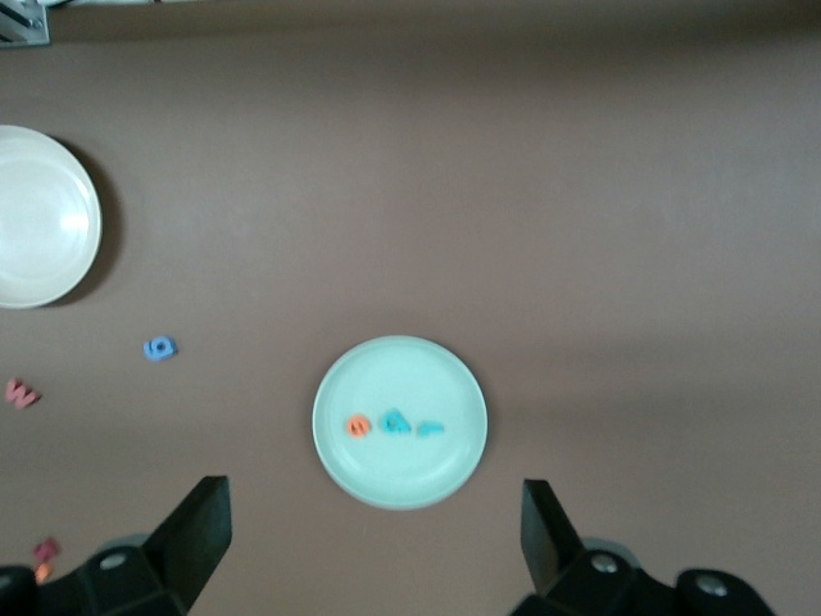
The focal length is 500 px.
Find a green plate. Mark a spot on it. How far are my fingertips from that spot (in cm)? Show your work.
Where the fingertips would meet: at (381, 490), depth ≈ 16.4 cm
Green plate: at (400, 474), depth ≈ 58.7 cm
Forward = object depth - fingertip depth = 58.7 - 16.4 = 42.3 cm
Right of the fingertips ≈ -0.5 cm
Down from the fingertips ≈ 13.5 cm
Total distance = sqrt(forward^2 + right^2 + down^2) = sqrt(42.3^2 + (-0.5)^2 + 13.5^2) = 44.4 cm
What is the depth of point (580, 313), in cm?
57.3
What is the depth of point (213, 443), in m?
0.597
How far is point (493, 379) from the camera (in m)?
0.582
